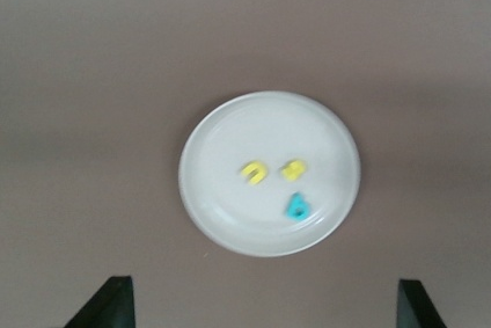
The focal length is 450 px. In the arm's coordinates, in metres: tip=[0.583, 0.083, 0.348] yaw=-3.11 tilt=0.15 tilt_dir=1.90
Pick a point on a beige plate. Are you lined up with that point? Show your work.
Beige plate: pixel (225, 195)
Where the gripper would land: (272, 100)
Error right in the picture ~ -0.059 m
Error up in the picture ~ -0.113 m
Picture right, in the arm's axes = (cos(yaw), sin(yaw)) = (cos(-3.11), sin(-3.11)) = (-1.000, -0.032)
Picture up, in the arm's axes = (-sin(yaw), cos(yaw)) = (0.032, -1.000)
Move = error right * picture right + error up * picture up = -0.059 * (-1.000, -0.032) + (-0.113) * (0.032, -1.000) = (0.055, 0.115) m
Target = tip + move = (0.583, 0.083) + (0.055, 0.115) = (0.638, 0.198) m
Length of the move = sqrt(0.055**2 + 0.115**2) = 0.127 m
Lined up (within 0.02 m)? 0.127 >= 0.02, so no
